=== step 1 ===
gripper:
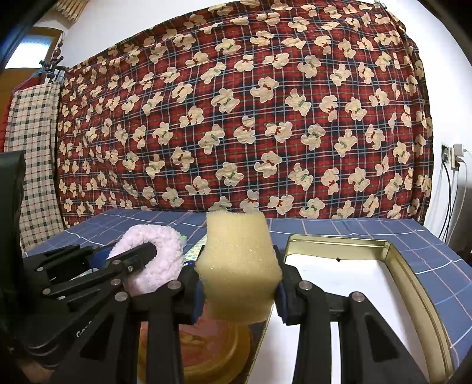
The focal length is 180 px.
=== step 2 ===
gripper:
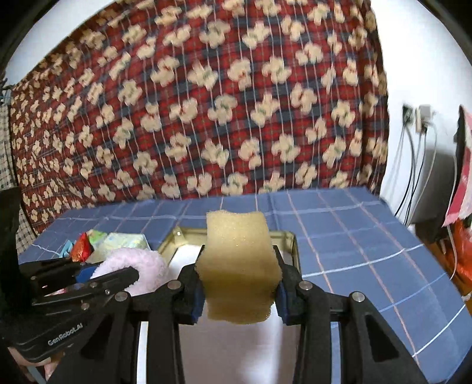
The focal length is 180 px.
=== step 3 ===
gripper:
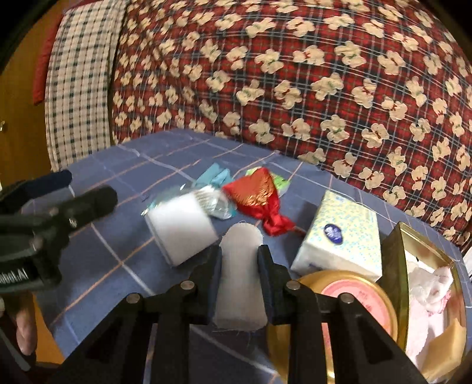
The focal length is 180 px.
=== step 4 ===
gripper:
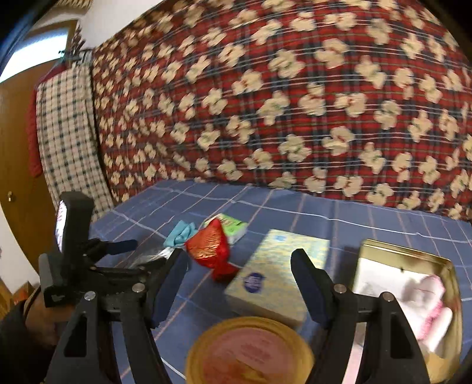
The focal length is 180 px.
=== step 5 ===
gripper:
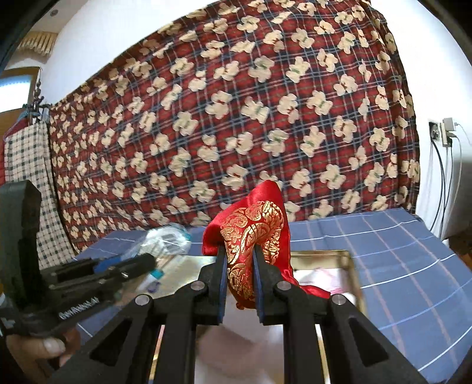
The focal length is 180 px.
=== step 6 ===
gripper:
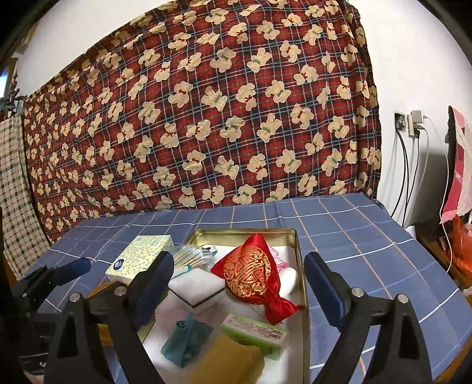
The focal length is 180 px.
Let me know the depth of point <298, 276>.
Around 23.8 cm
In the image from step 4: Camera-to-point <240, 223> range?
Around 33.7 cm
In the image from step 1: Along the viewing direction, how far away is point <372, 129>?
Around 39.0 cm
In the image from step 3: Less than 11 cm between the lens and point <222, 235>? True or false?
False
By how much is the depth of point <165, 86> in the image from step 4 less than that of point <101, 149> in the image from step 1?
8.1 cm
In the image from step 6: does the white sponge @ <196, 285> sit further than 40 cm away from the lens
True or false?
False
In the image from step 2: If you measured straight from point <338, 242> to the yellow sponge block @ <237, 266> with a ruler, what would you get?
Around 28.4 cm
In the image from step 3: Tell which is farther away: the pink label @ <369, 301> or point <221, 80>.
Point <221, 80>
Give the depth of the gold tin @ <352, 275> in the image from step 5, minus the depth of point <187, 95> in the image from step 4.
-22.2 cm
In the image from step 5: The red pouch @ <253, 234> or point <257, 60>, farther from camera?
Point <257, 60>
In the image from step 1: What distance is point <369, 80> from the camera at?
Around 34.5 cm
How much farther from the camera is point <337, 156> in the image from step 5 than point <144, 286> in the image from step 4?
36.3 cm
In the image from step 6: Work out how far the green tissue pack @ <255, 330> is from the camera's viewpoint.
Around 14.3 cm
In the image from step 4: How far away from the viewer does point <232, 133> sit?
Around 44.6 cm
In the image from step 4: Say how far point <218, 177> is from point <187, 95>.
Around 27.0 cm
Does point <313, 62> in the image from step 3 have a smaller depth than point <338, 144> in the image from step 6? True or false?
True
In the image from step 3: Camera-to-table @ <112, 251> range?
Around 16.2 cm
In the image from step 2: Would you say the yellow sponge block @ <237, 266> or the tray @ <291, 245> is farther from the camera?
The tray
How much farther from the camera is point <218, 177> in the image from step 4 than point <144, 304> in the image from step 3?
49.4 cm
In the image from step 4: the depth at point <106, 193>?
Around 83.8 cm
